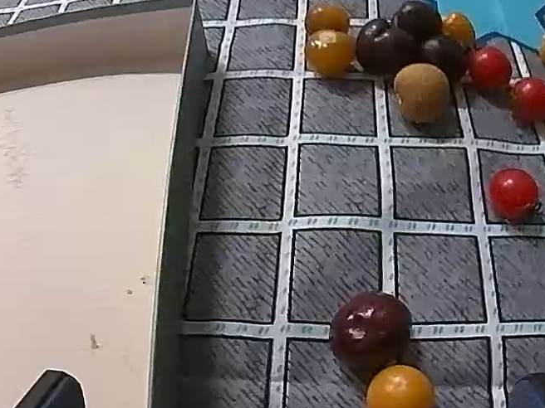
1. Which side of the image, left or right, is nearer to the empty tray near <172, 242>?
Left
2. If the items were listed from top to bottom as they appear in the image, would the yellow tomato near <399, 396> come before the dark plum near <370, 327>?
No
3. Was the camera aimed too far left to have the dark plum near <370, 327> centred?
Yes
